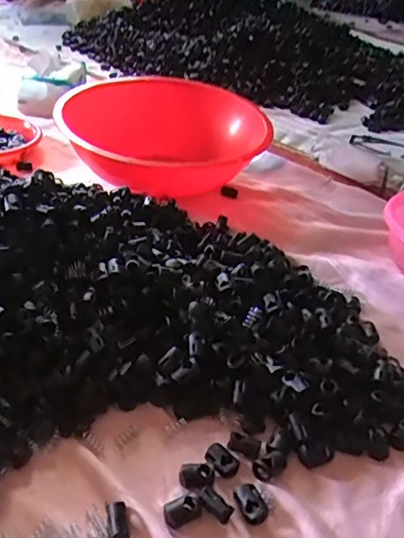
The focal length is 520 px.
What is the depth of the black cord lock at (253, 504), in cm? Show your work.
Opposite edges: (240, 484), (261, 523)
Real size ≈ 2.4 cm
Size in the image = sqrt((261 - 240)^2 + (523 - 484)^2) = 44 px
Depth = focal length * real size / size in the image = 520 * 2.4 / 44 = 28.4 cm
